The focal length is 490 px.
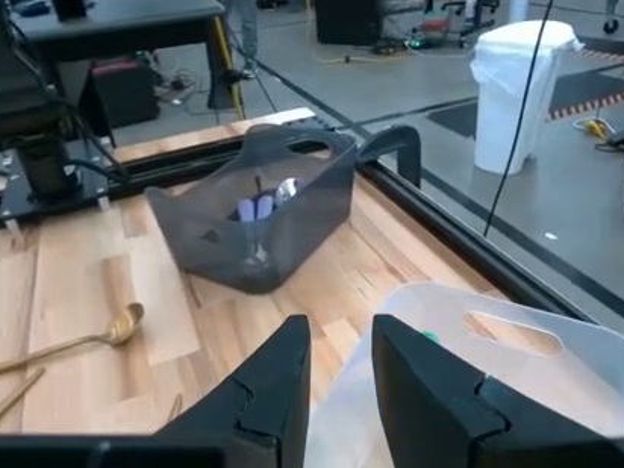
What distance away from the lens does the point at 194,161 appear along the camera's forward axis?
0.671 meters

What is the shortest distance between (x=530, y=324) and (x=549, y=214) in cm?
197.4

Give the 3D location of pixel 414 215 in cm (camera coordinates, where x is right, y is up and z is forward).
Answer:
(10.9, 1.9, 53.2)

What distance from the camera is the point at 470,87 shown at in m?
3.425

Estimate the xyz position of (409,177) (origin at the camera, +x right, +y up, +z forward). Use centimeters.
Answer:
(13.1, 7.5, 66.9)

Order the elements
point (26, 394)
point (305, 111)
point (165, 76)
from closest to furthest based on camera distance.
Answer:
point (26, 394) < point (305, 111) < point (165, 76)

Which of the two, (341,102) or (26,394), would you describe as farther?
(341,102)

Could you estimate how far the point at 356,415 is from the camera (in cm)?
33.0

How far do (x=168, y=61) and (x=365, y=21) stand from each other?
5.840ft

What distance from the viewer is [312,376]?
14.19 inches

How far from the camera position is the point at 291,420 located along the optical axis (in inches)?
2.70

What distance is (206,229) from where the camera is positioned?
0.429 metres

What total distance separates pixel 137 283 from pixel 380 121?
2.707m

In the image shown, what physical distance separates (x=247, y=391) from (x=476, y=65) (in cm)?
235.0

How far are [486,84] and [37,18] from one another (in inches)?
69.75

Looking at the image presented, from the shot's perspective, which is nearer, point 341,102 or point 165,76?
point 341,102

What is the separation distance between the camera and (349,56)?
4.322 meters

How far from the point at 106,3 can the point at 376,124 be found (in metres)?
2.054

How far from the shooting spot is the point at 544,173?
2.346 m

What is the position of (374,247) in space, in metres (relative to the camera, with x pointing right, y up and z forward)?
(0.063, -0.014, 0.495)

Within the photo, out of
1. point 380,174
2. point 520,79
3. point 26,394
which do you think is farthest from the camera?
point 520,79

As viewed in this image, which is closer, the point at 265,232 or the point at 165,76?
the point at 265,232

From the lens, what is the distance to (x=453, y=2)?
15.761 ft
